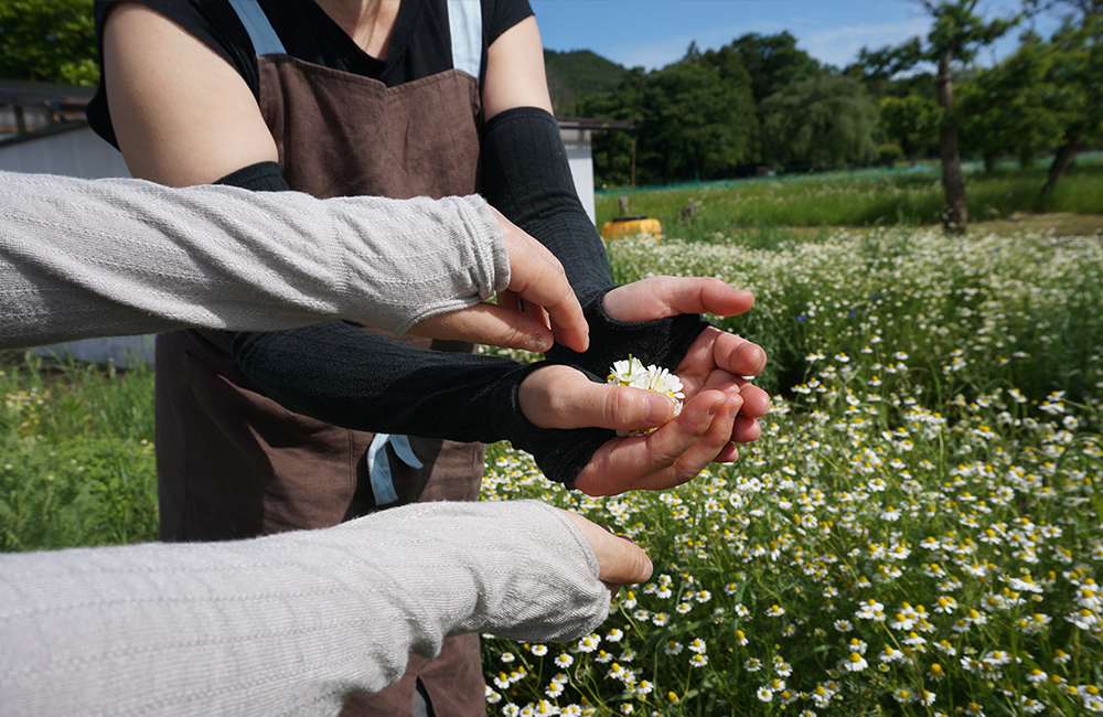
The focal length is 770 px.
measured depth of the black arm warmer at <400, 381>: 62.5 centimetres
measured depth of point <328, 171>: 78.2 centimetres
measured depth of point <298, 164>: 76.9 centimetres
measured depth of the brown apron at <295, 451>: 79.1 centimetres
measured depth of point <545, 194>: 82.9 centimetres
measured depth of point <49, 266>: 43.3 centimetres
